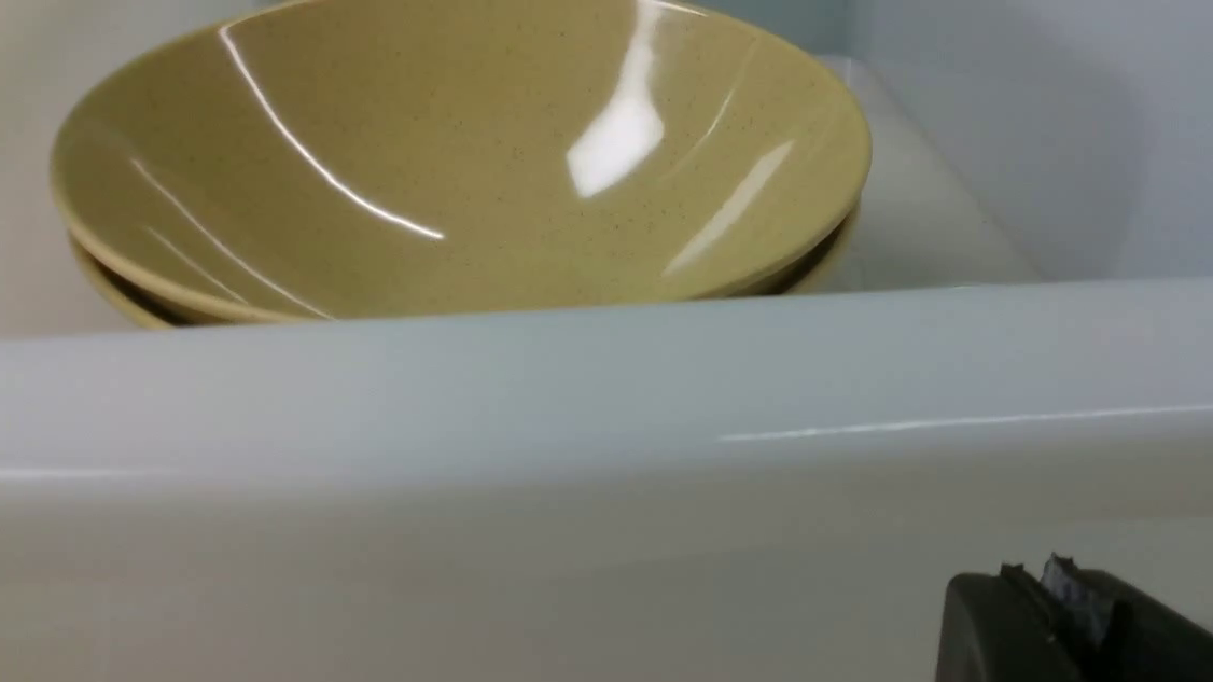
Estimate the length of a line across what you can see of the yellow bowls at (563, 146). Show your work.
Actual size ≈ 22.5 cm
Edge pixels: (50, 174), (867, 131)
Size in the image = √((867 - 50)² + (174 - 131)²) = 818 px
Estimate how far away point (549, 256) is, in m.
0.37
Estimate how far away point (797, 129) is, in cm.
32.8
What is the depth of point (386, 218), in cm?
36.0
